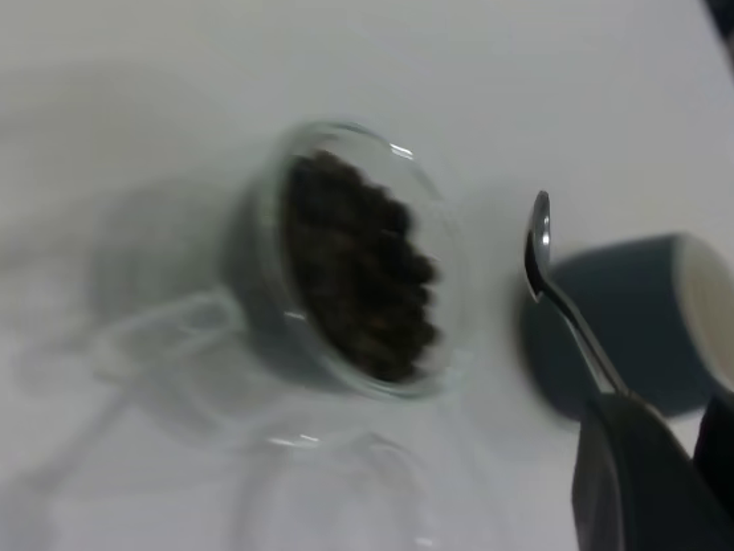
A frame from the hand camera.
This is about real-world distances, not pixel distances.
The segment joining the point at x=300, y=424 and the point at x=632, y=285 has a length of 17.0 cm.
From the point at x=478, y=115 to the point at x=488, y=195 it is 4.9 cm.
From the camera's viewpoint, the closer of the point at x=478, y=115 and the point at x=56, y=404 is the point at x=56, y=404.
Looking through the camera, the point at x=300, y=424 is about 30.3 cm away.
